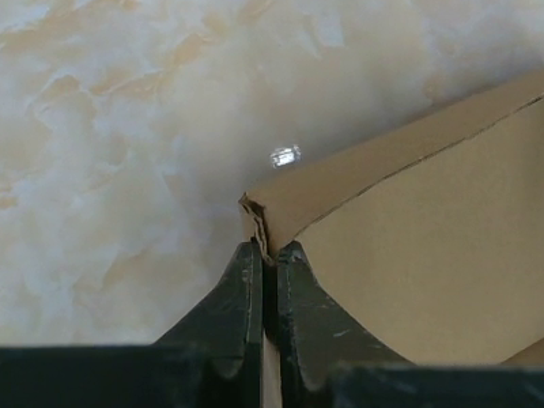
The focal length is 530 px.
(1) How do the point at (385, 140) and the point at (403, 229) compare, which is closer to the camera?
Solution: Of the two, the point at (385, 140) and the point at (403, 229), the one nearest the camera is the point at (385, 140).
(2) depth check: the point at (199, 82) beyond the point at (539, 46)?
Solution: No.
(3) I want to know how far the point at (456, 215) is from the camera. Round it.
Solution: The camera is separated from the point at (456, 215) by 21 centimeters.
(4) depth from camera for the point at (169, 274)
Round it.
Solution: The estimated depth of the point at (169, 274) from the camera is 20 centimeters.
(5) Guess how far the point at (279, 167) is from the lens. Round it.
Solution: The camera depth at the point at (279, 167) is 22 centimeters.
